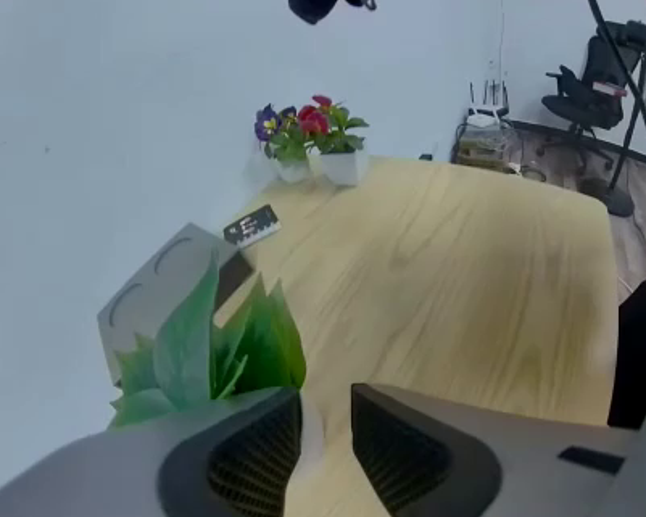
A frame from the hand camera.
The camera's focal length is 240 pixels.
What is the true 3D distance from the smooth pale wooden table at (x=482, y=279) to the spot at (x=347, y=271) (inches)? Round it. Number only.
7
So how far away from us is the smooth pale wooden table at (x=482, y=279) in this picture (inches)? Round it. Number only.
10
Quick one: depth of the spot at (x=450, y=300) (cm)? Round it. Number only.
26
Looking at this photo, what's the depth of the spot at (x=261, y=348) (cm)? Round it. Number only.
10
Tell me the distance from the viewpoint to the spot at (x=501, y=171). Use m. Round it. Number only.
1.37
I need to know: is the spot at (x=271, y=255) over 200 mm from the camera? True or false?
True
